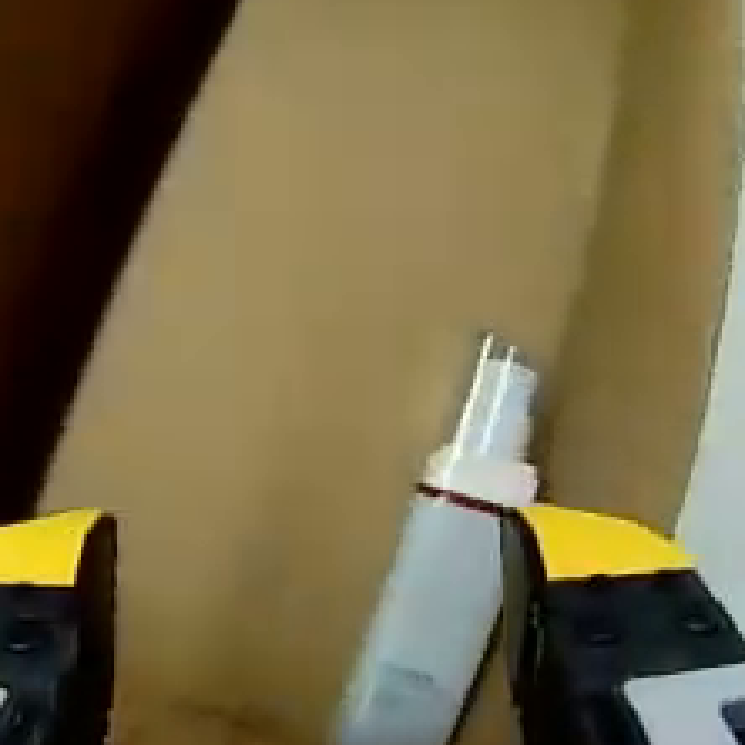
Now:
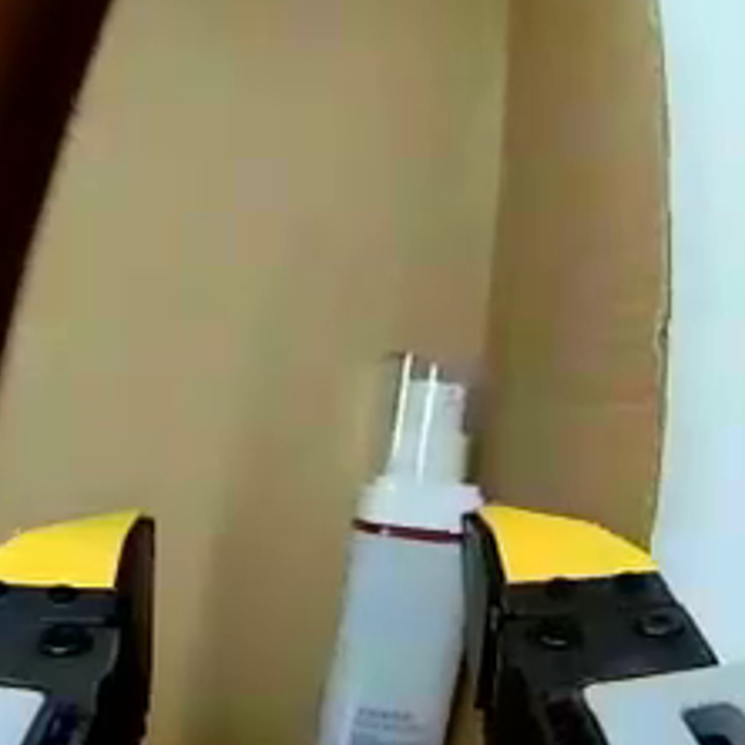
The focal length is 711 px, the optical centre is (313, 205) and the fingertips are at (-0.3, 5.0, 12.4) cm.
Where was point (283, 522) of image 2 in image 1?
[350, 473]
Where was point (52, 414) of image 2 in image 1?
[148, 354]
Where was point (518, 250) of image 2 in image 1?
[604, 250]
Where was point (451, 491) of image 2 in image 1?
[510, 469]
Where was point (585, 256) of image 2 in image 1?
[664, 266]
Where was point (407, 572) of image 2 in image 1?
[458, 537]
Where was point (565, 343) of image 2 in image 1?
[637, 345]
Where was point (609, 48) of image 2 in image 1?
[704, 73]
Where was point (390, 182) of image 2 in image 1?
[495, 175]
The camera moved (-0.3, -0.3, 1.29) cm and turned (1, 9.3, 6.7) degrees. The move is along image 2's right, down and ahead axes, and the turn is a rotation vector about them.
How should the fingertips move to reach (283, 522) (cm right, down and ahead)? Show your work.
Match in image 1: (350, 473)
Lens distortion: too large to triangulate
Estimated depth ≈ 16.5 cm
Right of the camera ≈ -0.8 cm
Down from the camera ≈ 7.9 cm
From the fingertips = (right, down, depth) − fingertips = (-0.8, 7.9, 16.5) − (-0.3, 5.0, 12.4) = (-0.5, 2.9, 4.1) cm
Between the fingers? no
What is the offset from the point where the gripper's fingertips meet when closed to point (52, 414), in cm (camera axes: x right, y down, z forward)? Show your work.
Match in image 1: (148, 354)
Lens distortion: too large to triangulate
Estimated depth ≈ 16.9 cm
Right of the camera ≈ -6.8 cm
Down from the camera ≈ 5.4 cm
From the fingertips = (right, down, depth) − fingertips = (-6.8, 5.4, 16.9) − (-0.3, 5.0, 12.4) = (-6.5, 0.4, 4.5) cm
Between the fingers? no
